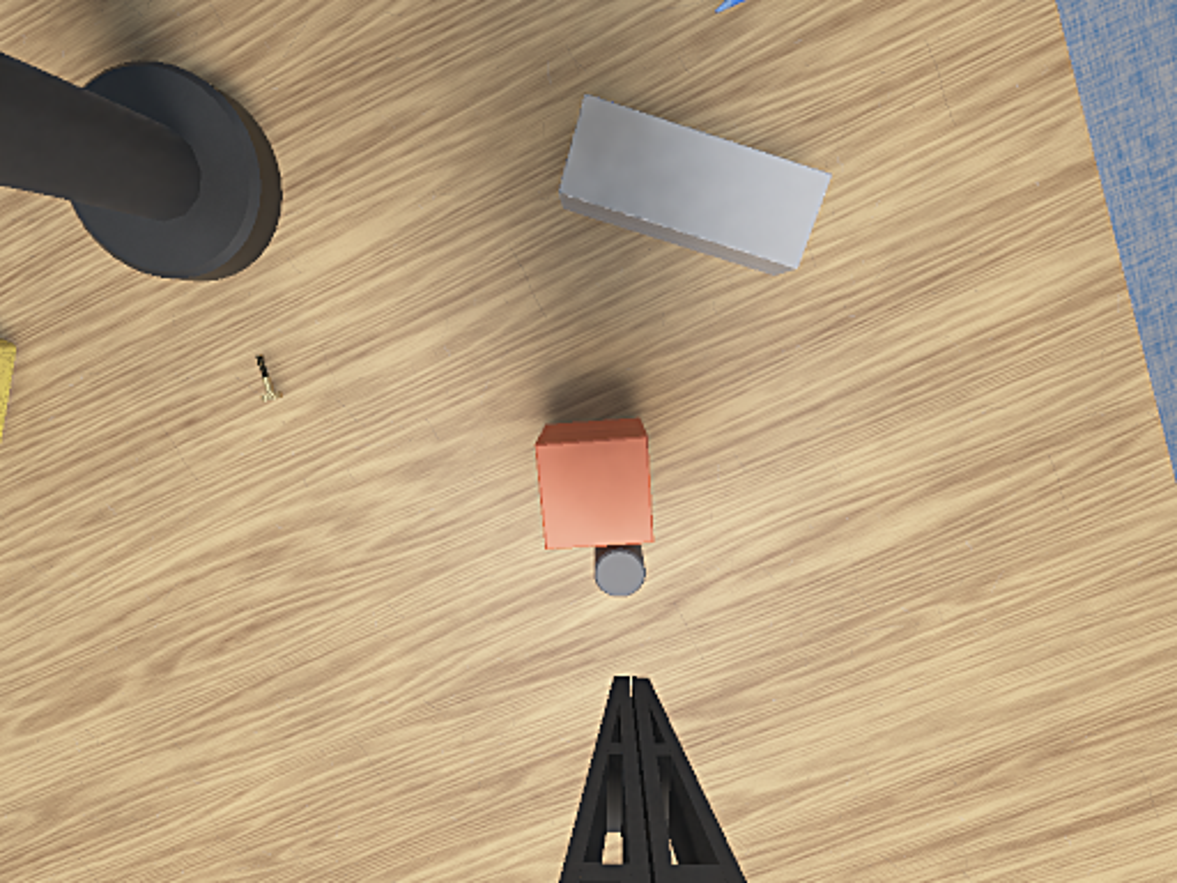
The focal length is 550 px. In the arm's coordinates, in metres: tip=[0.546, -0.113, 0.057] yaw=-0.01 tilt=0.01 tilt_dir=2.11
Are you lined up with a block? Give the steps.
Block: pixel (594, 484)
Where the gripper would land: (616, 525)
Error right in the picture ≈ -0.011 m
Error up in the picture ≈ 0.038 m
Picture right, in the arm's axes = (cos(yaw), sin(yaw)) = (cos(-0.01), sin(-0.01)) = (1.000, -0.010)
Picture up, in the arm's axes = (-sin(yaw), cos(yaw)) = (0.010, 1.000)
Move = error right × picture right + error up × picture up = -0.011 × (1.000, -0.010) + 0.038 × (0.010, 1.000) = (-0.011, 0.038) m
New position = tip + move = (0.546, -0.113) + (-0.011, 0.038) = (0.535, -0.075) m
Length of the move = √((-0.011)² + 0.038²) = 0.040 m
Lined up (within 0.02 m)? 0.040 ≥ 0.02, so no
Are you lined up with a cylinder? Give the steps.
Cylinder: pixel (619, 569)
Where the gripper would land: (616, 525)
Error right in the picture ≈ 0.000 m
Error up in the picture ≈ -0.012 m
Picture right, in the arm's axes = (cos(yaw), sin(yaw)) = (cos(-0.01), sin(-0.01)) = (1.000, -0.010)
Picture up, in the arm's axes = (-sin(yaw), cos(yaw)) = (0.010, 1.000)
Move = error right × picture right + error up × picture up = 0.000 × (1.000, -0.010) + (-0.012) × (0.010, 1.000) = (0.000, -0.012) m
New position = tip + move = (0.546, -0.113) + (0.000, -0.012) = (0.546, -0.125) m
Length of the move = √(0.000² + (-0.012)²) = 0.012 m
Lined up (within 0.02 m)? 0.012 < 0.02, so yes
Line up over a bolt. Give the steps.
Bolt: pixel (267, 380)
Where the gripper would land: (616, 525)
Error right in the picture ≈ -0.175 m
Error up in the picture ≈ 0.078 m
Picture right, in the arm's axes = (cos(yaw), sin(yaw)) = (cos(-0.01), sin(-0.01)) = (1.000, -0.010)
Picture up, in the arm's axes = (-sin(yaw), cos(yaw)) = (0.010, 1.000)
Move = error right × picture right + error up × picture up = -0.175 × (1.000, -0.010) + 0.078 × (0.010, 1.000) = (-0.174, 0.080) m
New position = tip + move = (0.546, -0.113) + (-0.174, 0.080) = (0.372, -0.033) m
Length of the move = √((-0.174)² + 0.080²) = 0.192 m
Lined up already (within 0.02 m)? 0.192 ≥ 0.02, so no
